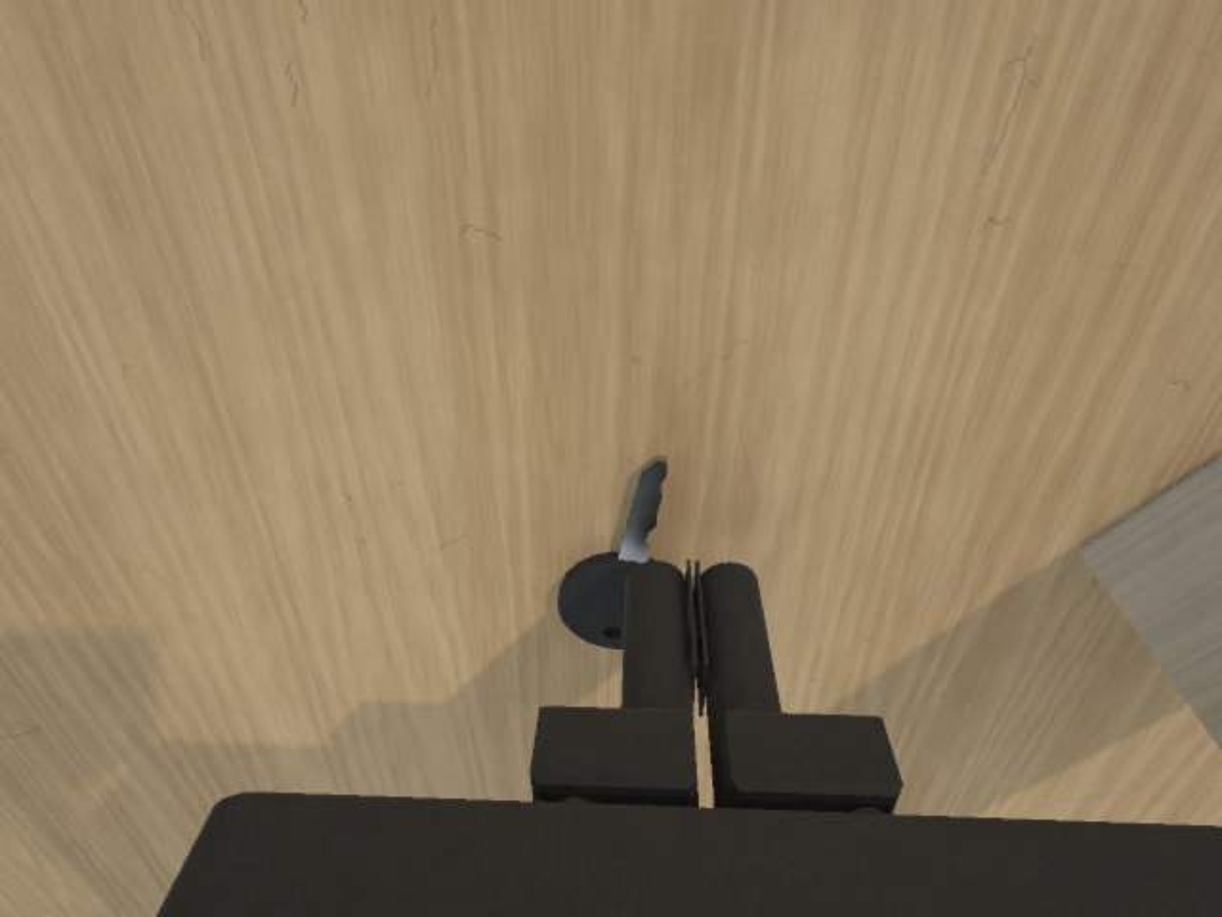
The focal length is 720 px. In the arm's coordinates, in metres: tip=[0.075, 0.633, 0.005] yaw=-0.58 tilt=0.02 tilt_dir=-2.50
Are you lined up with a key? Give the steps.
Key: pixel (606, 572)
Going straight down, the gripper lands at: (689, 555)
Gap right in the picture ≈ -0.016 m
Gap up in the picture ≈ -0.002 m
Picture right, in the arm's axes = (cos(yaw), sin(yaw)) = (cos(-0.58), sin(-0.58)) = (0.836, -0.548)
Picture up, in the arm's axes = (-sin(yaw), cos(yaw)) = (0.548, 0.836)
Move = gap right · picture right + gap up · picture up = -0.016 · (0.836, -0.548) + (-0.002) · (0.548, 0.836) = (-0.014, 0.007) m
New position = tip + move = (0.075, 0.633) + (-0.014, 0.007) = (0.061, 0.640) m
Length of the move = √((-0.014)² + 0.007²) = 0.016 m
Lined up (within 0.02 m)? 0.016 < 0.02, so yes
